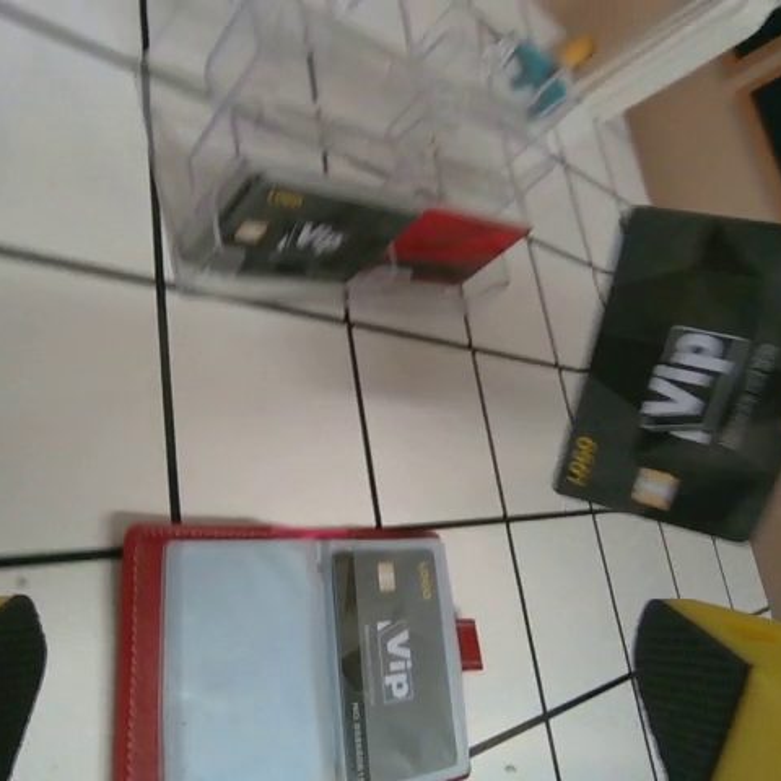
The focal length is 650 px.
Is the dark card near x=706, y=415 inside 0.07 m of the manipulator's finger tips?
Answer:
no
